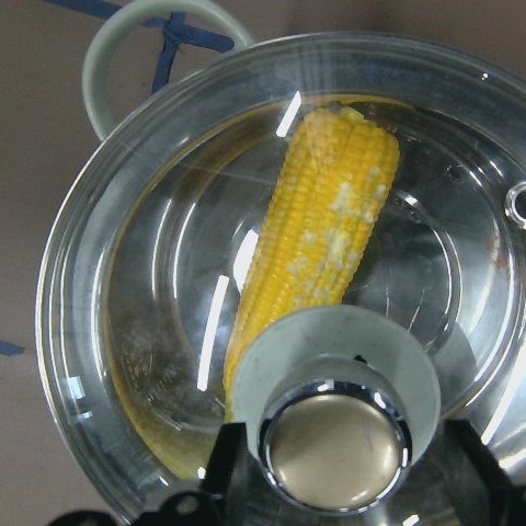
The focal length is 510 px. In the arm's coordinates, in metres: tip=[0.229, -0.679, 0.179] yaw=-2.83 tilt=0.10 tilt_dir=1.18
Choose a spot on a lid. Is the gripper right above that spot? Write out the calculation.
Lid: at (507, 254)
Going straight down, the gripper lands at: (344, 446)
Gap right in the picture: about 0.085 m
Gap up in the picture: about 0.040 m
Picture right, in the arm's axes = (cos(yaw), sin(yaw)) = (cos(-2.83), sin(-2.83)) = (-0.952, -0.307)
Picture up, in the arm's axes = (-sin(yaw), cos(yaw)) = (0.307, -0.952)
Move = gap right * picture right + gap up * picture up = 0.085 * (-0.952, -0.307) + 0.040 * (0.307, -0.952) = (-0.069, -0.064) m
Goal = tip + move = (0.229, -0.679) + (-0.069, -0.064) = (0.160, -0.743) m
Distance to move = sqrt((-0.069)^2 + (-0.064)^2) = 0.094 m
Lined up (within 0.02 m)? 0.094 >= 0.02, so no
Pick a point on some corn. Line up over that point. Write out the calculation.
Corn: at (334, 181)
Going straight down, the gripper lands at: (344, 446)
Gap right in the picture: about -0.004 m
Gap up in the picture: about 0.080 m
Picture right, in the arm's axes = (cos(yaw), sin(yaw)) = (cos(-2.83), sin(-2.83)) = (-0.952, -0.307)
Picture up, in the arm's axes = (-sin(yaw), cos(yaw)) = (0.307, -0.952)
Move = gap right * picture right + gap up * picture up = -0.004 * (-0.952, -0.307) + 0.080 * (0.307, -0.952) = (0.028, -0.075) m
Goal = tip + move = (0.229, -0.679) + (0.028, -0.075) = (0.257, -0.754) m
Distance to move = sqrt(0.028^2 + (-0.075)^2) = 0.080 m
Lined up to begin with (within 0.02 m)? 0.080 >= 0.02, so no
